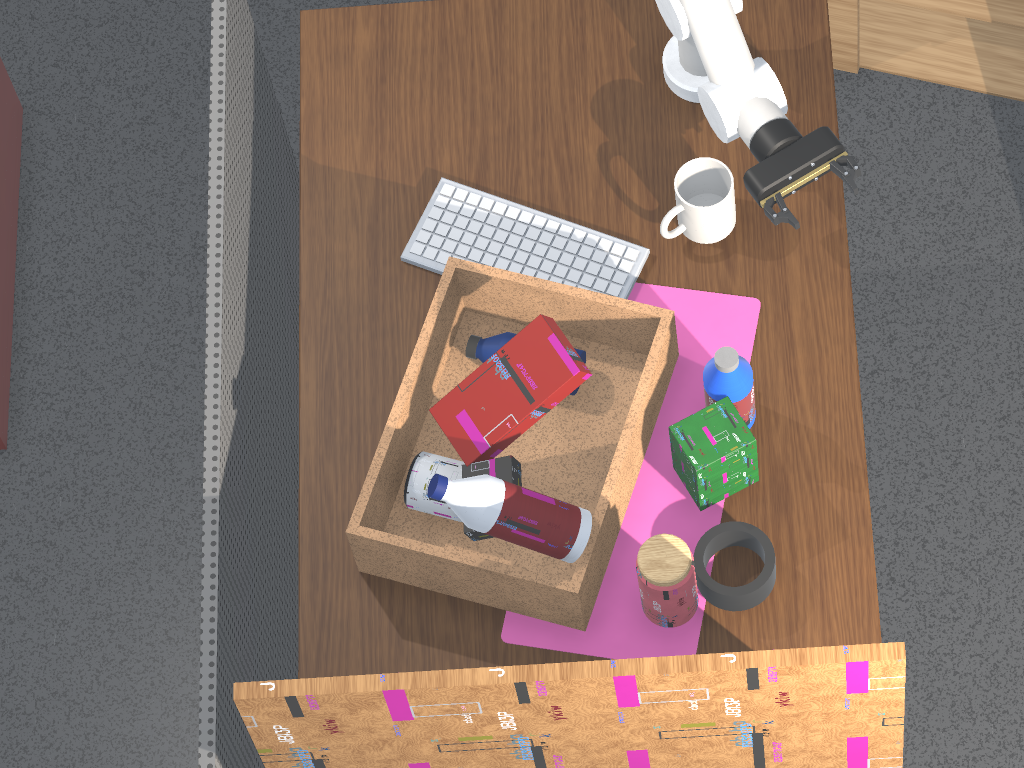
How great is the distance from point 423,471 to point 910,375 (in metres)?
1.35

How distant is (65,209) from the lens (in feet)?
18.06

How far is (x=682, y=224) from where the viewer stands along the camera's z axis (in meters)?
4.28

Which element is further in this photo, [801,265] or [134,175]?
[134,175]

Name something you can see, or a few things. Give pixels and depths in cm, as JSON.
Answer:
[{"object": "box", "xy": [714, 453], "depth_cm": 402.2}]

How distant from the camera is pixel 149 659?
5.12 m

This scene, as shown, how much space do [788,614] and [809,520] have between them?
13.0 centimetres

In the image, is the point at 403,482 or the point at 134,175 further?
the point at 134,175

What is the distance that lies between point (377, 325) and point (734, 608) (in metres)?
0.62

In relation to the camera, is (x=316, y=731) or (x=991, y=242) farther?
(x=991, y=242)

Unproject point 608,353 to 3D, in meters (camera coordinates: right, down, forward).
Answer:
(0.124, -0.039, 4.229)

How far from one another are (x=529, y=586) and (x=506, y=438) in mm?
194

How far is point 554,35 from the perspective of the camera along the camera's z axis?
4.46 meters

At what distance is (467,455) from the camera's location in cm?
406.1

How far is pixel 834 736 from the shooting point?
3787mm

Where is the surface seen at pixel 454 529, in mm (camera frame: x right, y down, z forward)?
(-73, 184, 4137)

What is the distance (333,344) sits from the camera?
4.28 metres

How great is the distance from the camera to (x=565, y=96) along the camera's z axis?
4416 millimetres
